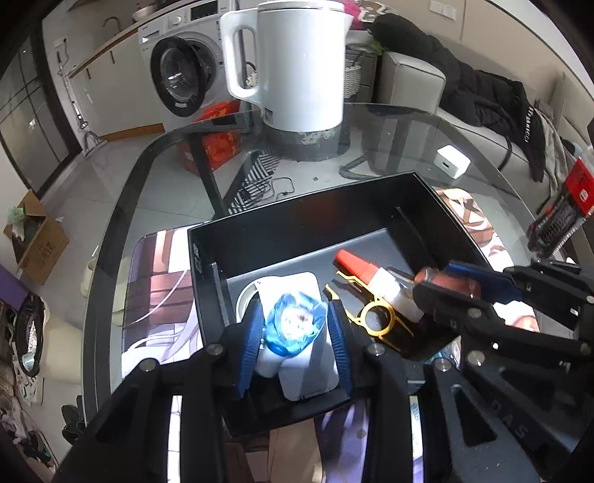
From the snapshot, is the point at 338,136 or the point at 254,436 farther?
the point at 338,136

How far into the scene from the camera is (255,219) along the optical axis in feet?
0.49

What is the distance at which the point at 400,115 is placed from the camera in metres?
0.40

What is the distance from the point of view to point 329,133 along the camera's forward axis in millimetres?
336

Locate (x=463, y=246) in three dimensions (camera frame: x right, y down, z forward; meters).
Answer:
(0.119, 0.000, 0.131)

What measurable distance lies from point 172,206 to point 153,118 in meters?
1.56

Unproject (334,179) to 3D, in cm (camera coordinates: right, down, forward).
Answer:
(4.8, -8.3, 27.0)

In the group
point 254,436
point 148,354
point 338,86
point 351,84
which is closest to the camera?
point 254,436

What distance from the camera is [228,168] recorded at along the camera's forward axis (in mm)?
294

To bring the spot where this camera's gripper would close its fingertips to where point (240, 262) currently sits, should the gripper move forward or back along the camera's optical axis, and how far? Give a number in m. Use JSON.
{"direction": "forward", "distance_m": 0.041}

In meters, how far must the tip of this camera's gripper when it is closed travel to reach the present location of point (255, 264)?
0.06

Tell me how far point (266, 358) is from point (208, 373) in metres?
0.06

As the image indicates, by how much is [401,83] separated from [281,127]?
563 millimetres

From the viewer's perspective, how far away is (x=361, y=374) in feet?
0.22

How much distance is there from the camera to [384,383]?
0.06m

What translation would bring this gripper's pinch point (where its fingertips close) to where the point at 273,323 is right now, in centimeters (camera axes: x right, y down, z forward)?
(-1.1, 0.5, -1.7)

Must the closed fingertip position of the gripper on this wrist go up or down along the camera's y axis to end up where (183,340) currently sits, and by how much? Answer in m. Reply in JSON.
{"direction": "down", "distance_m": 0.042}

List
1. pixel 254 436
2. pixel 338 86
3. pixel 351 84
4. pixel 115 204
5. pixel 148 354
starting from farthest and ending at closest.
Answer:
pixel 351 84 > pixel 338 86 > pixel 115 204 > pixel 148 354 > pixel 254 436

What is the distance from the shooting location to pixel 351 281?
178mm

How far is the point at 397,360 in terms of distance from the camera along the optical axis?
0.215ft

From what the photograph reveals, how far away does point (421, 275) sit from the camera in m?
0.13

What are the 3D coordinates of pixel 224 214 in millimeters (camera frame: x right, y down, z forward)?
(-78, -35, 241)

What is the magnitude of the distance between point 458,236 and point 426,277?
48mm

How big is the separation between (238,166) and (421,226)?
0.791 feet

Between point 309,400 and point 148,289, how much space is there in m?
0.17

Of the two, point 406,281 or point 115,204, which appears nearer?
point 406,281

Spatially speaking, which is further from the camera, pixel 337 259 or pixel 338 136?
pixel 338 136
